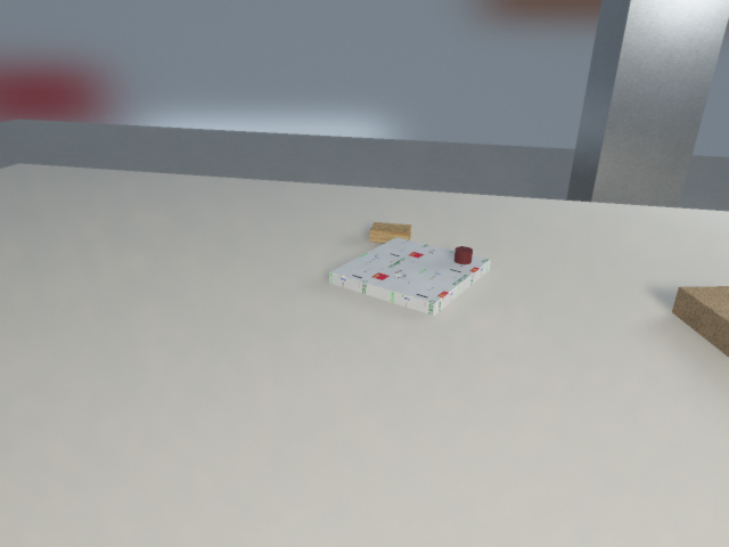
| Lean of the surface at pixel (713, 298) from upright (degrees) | 90 degrees |
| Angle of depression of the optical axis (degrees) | 24 degrees |
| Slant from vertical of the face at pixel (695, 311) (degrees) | 0 degrees |
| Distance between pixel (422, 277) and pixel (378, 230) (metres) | 0.150 m |
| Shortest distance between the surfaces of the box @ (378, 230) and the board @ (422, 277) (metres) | 0.008 m |
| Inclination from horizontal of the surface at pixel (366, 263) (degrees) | 0 degrees |
